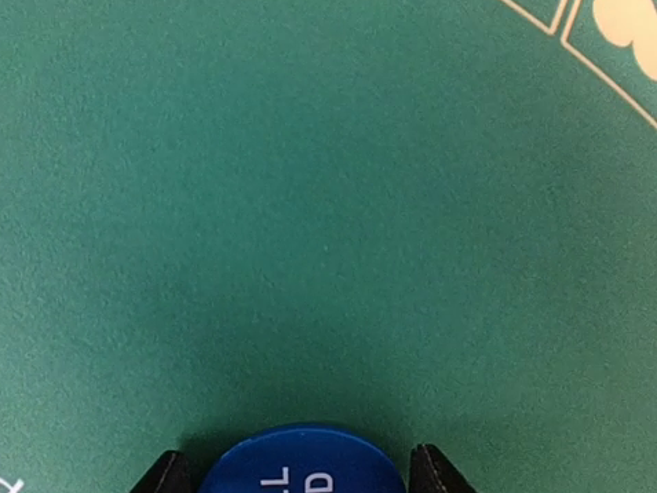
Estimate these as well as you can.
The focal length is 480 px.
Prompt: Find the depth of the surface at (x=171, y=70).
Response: 3.6 in

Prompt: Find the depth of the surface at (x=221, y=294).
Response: 3.7 in

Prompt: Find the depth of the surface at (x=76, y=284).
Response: 3.5 in

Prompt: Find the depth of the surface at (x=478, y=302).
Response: 4.0 in

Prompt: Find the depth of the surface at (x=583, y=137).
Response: 4.1 in

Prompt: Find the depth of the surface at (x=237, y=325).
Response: 3.7 in

